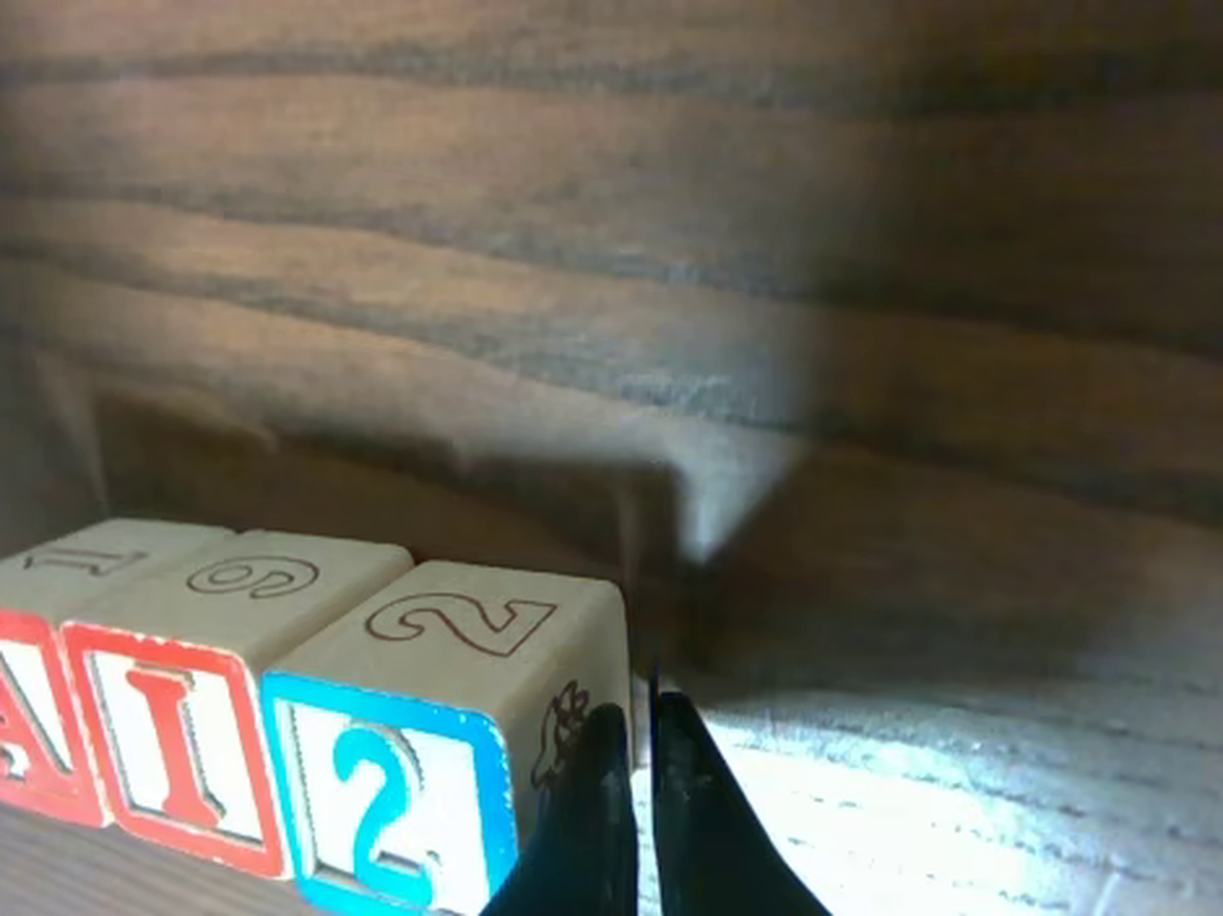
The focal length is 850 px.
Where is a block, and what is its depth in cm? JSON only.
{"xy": [170, 646], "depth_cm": 9.1}
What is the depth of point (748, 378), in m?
0.090
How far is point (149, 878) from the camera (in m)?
0.161
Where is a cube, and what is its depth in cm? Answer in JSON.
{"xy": [430, 701], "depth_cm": 7.9}
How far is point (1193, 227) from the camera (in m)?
0.071
